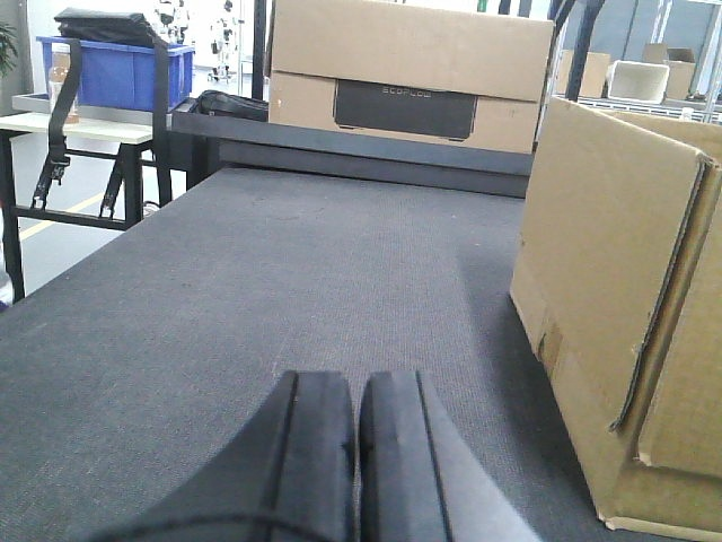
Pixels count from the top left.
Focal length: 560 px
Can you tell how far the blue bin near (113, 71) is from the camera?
1302 millimetres.
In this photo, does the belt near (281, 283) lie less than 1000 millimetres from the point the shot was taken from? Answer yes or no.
Yes.
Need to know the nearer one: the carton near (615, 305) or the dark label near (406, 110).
The carton.
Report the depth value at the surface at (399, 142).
934 millimetres.
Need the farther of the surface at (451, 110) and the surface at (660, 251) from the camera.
The surface at (451, 110).
